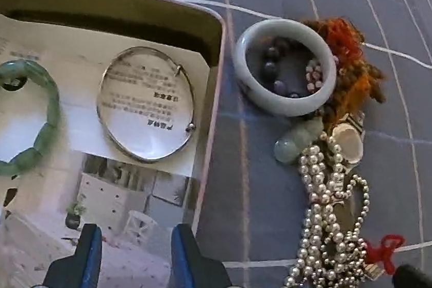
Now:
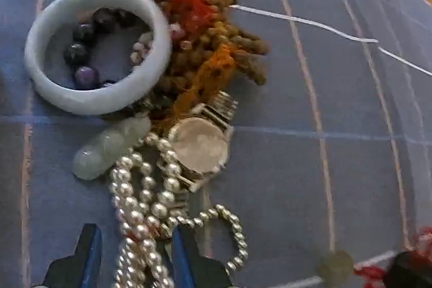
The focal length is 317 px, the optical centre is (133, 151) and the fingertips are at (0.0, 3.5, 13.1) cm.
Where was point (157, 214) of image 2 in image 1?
[330, 188]
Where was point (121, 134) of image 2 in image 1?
[307, 131]
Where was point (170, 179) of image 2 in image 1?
[337, 164]
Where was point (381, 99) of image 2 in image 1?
out of view
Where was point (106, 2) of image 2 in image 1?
[284, 32]
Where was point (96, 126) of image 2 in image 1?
[285, 124]
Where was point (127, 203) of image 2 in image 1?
[316, 179]
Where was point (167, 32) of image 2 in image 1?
[333, 62]
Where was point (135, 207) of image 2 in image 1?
[321, 182]
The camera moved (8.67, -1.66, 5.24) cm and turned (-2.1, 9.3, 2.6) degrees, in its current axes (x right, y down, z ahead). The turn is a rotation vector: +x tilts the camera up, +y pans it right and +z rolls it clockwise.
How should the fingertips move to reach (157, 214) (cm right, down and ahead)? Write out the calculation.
Same point in image 1: (330, 188)
Lens distortion: too large to triangulate
Depth by eye ≈ 14.1 cm
Right of the camera = (x - centre x) · depth / focal length = (157 - 133) · 14.1 / 317 = 1.1 cm
Down from the camera = (y - centre y) · depth / focal length = (214 - 151) · 14.1 / 317 = 2.8 cm
From the fingertips = (right, down, depth) - fingertips = (1.1, 2.8, 14.1) - (0.0, 3.5, 13.1) = (1.1, -0.7, 1.0) cm
Between the fingers? maybe
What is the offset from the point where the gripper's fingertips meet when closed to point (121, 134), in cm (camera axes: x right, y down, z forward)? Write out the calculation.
Same point in image 1: (307, 131)
Lens distortion: too large to triangulate
Depth by eye ≈ 14.8 cm
Right of the camera = (x - centre x) · depth / focal length = (121 - 133) · 14.8 / 317 = -0.6 cm
Down from the camera = (y - centre y) · depth / focal length = (134 - 151) · 14.8 / 317 = -0.8 cm
From the fingertips = (right, down, depth) - fingertips = (-0.6, -0.8, 14.8) - (0.0, 3.5, 13.1) = (-0.6, -4.3, 1.7) cm
Between the fingers? no
